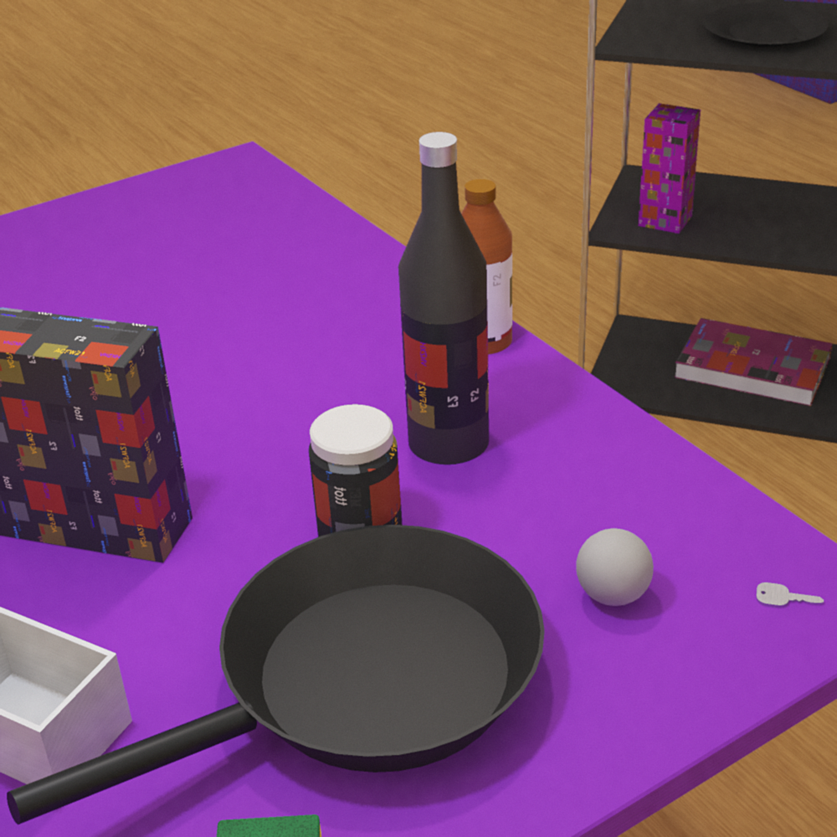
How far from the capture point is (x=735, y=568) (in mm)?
1100

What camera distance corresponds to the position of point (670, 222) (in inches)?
86.71

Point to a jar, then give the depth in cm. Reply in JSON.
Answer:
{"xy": [354, 469], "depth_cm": 107.1}

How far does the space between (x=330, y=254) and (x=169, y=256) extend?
7.46 inches

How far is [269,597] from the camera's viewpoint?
1055 mm

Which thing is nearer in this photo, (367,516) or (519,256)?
(367,516)

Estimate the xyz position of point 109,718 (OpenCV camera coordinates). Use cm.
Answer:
(-22.2, 21.5, 96.5)

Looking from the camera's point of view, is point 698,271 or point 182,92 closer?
point 698,271

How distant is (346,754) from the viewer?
901mm

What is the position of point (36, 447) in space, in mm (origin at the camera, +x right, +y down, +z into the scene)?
(-311, 24, 1096)

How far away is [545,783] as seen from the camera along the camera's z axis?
930 millimetres

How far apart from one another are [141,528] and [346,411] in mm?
197

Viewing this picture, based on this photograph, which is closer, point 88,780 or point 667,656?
point 88,780

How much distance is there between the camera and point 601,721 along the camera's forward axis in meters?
0.973

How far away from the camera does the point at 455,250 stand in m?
1.117

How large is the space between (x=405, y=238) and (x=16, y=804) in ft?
7.181

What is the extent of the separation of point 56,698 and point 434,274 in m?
0.450

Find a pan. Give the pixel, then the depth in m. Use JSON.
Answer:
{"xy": [351, 659], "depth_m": 1.028}

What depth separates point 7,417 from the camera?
1.086 meters
